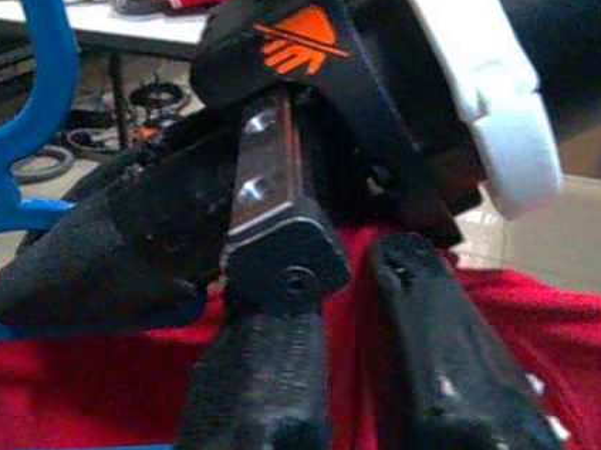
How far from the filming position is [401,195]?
0.10 metres

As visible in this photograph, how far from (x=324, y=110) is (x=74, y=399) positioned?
10.4 centimetres

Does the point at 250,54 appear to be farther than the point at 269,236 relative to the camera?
Yes

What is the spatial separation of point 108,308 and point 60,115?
4.1 centimetres

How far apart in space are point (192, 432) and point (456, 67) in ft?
0.20

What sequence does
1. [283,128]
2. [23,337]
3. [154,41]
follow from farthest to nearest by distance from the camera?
1. [154,41]
2. [23,337]
3. [283,128]

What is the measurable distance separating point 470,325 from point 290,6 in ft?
0.19

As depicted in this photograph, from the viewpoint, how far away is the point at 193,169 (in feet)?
0.36

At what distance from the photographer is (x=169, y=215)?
0.365 feet

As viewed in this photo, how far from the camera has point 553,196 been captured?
0.10 metres

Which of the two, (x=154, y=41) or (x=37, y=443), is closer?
(x=37, y=443)

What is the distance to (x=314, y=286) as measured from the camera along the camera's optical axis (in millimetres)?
72

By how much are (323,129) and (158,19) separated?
0.58 m

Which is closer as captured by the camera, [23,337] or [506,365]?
[506,365]

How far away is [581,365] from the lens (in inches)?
4.95

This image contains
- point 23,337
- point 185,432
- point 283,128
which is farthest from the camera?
point 23,337

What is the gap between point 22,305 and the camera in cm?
12.0

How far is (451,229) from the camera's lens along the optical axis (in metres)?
0.11

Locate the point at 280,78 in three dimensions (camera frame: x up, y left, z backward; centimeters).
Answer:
(2.5, 0.3, -9.6)

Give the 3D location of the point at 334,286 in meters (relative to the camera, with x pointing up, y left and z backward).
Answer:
(-0.008, -0.004, -0.072)

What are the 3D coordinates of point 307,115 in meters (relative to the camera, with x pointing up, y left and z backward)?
(0.019, -0.001, -0.098)

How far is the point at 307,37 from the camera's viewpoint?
93 millimetres
